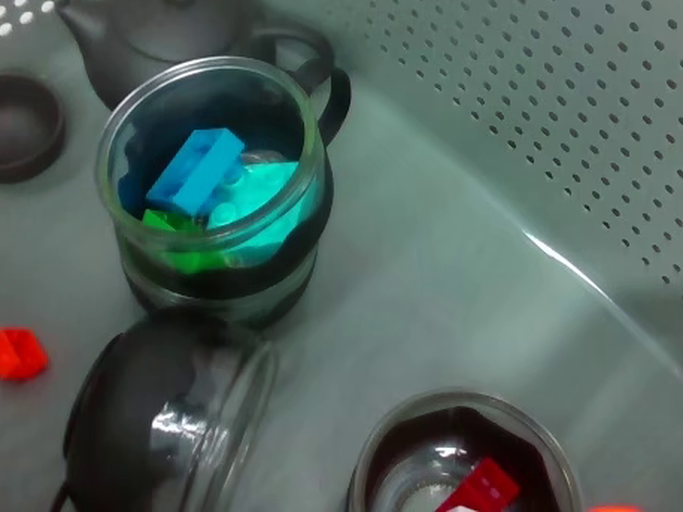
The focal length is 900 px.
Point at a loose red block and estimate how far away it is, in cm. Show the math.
Location: (15, 354)
Opposite edges: (17, 327), (17, 381)
Apparent size = 381 - 327 = 54 px
Real size ≈ 2.0 cm
Distance = focal length · real size / apparent size = 900 · 2.0 / 54 = 33.3 cm
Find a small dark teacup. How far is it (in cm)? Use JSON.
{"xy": [0, 129], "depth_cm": 38.0}
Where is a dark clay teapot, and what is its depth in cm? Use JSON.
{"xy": [182, 35], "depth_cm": 37.1}
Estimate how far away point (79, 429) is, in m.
0.269
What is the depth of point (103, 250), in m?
0.369
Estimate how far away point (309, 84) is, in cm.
41.2
